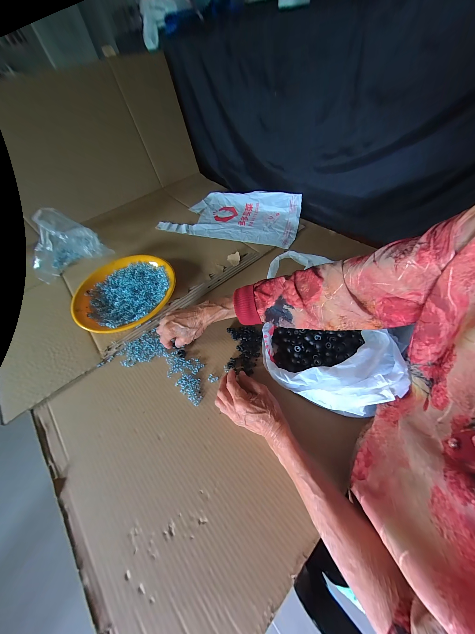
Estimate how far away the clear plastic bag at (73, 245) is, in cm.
56.0
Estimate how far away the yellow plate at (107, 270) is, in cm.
50.9
